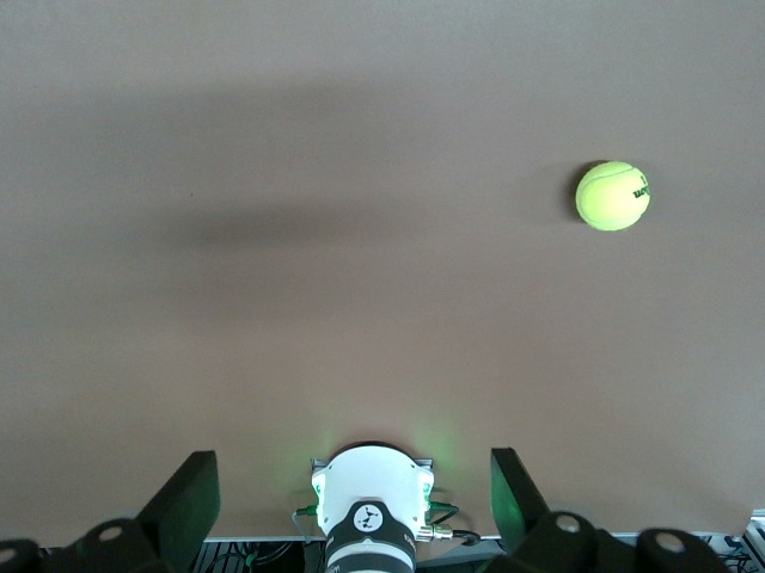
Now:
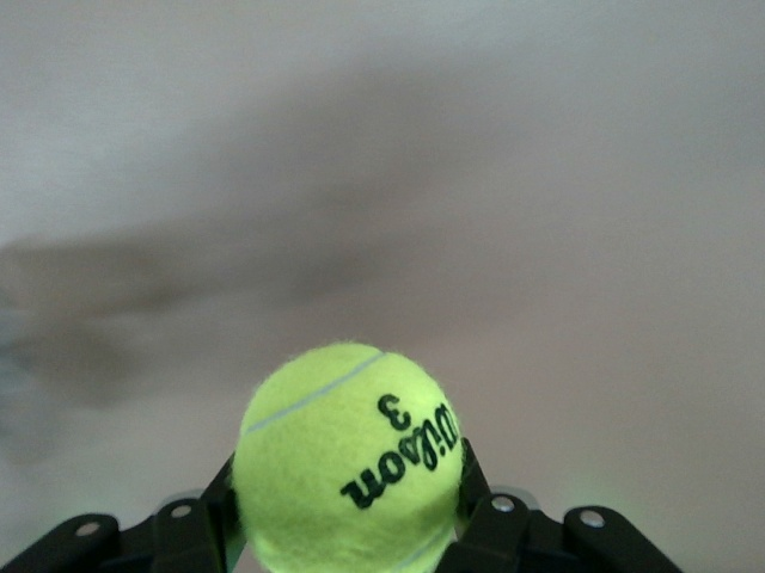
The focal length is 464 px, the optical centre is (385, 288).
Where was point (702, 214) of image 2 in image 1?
[555, 164]
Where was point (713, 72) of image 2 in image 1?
[584, 48]
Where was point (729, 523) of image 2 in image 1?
[521, 441]
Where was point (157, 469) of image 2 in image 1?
[3, 310]
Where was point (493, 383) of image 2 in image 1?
[366, 278]
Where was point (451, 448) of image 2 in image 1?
moved
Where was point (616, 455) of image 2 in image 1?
[451, 366]
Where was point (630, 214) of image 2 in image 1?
[505, 148]
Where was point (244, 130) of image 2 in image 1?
out of view
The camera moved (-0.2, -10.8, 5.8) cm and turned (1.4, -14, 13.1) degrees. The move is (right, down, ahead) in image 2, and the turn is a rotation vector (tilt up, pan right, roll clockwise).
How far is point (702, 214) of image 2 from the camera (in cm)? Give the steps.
In image 1: (555, 164)
Lens distortion: small
Corrected for the turn = (555, 164) rotated by (-1.4, 14, -13.1) degrees = (659, 108)
Parallax in y = 108 − 214 = -106 px
Pixels from centre = 108 − 288 = -180 px
Depth = (focal length × move down − pixels from centre × move ahead) / parallax = (464 × (-10.8) − (-180) × 5.8) / (-106) = (-5011.2 − (-1044)) / (-106) = -3967.2 / (-106) = 37.4 cm
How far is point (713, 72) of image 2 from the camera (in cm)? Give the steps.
In image 1: (584, 48)
Lens distortion: small
Corrected for the turn = (584, 48) rotated by (-1.4, 14, -13.1) degrees = (661, -26)
Parallax in y = -26 − 72 = -98 px
Pixels from centre = -26 − 288 = -314 px
Depth = (focal length × move down − pixels from centre × move ahead) / parallax = (464 × (-10.8) − (-314) × 5.8) / (-98) = (-5011.2 − (-1821.2)) / (-98) = -3190 / (-98) = 32.6 cm
